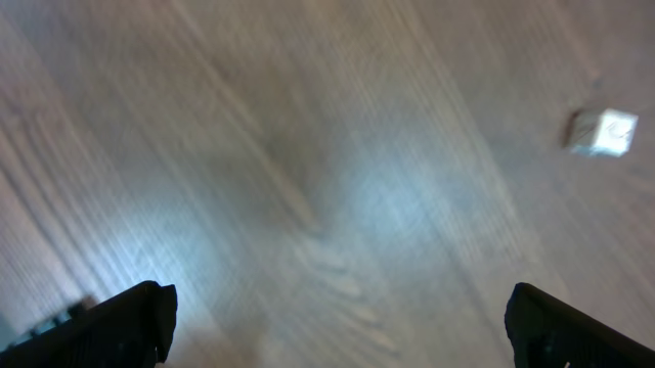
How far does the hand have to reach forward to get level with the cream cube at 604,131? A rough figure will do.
19 centimeters
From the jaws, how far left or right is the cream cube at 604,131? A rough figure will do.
23 centimeters right
